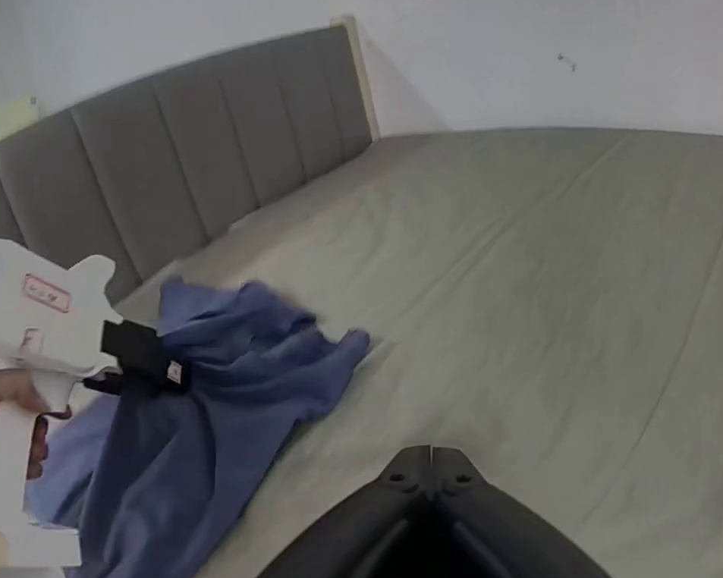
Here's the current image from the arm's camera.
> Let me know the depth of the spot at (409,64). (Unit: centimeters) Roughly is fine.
108 cm
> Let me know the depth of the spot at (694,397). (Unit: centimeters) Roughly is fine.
26 cm
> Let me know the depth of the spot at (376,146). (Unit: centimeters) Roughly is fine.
115 cm
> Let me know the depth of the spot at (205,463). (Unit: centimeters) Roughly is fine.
33 cm
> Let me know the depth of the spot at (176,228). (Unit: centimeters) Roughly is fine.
78 cm
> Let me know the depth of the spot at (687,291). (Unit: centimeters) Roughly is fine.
35 cm
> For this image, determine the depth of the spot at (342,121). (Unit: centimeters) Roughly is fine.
110 cm
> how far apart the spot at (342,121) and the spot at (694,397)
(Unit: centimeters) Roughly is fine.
105 cm
